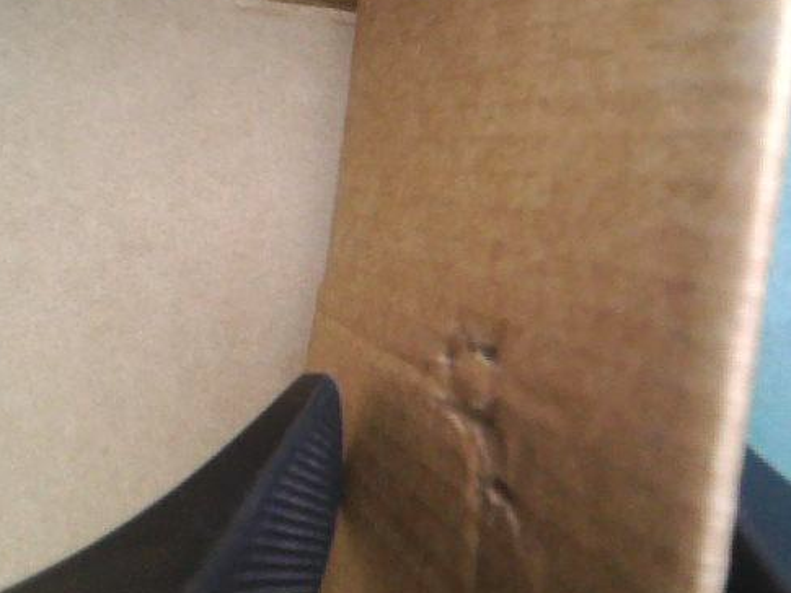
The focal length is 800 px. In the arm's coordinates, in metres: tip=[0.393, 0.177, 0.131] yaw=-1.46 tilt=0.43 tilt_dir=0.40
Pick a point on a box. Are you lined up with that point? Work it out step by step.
Box: at (570, 95)
Where the gripper would land: (488, 436)
Gap right in the picture ≈ 0.012 m
Gap up in the picture ≈ 0.044 m
Picture right, in the arm's axes = (cos(yaw), sin(yaw)) = (cos(-1.46), sin(-1.46)) = (0.111, -0.994)
Picture up, in the arm's axes = (-sin(yaw), cos(yaw)) = (0.994, 0.111)
Move = gap right × picture right + gap up × picture up = 0.012 × (0.111, -0.994) + 0.044 × (0.994, 0.111) = (0.045, -0.007) m
Target = tip + move = (0.393, 0.177) + (0.045, -0.007) = (0.438, 0.170) m
Length of the move = √(0.045² + (-0.007)²) = 0.046 m
Lined up (within 0.02 m)? 0.046 ≥ 0.02, so no
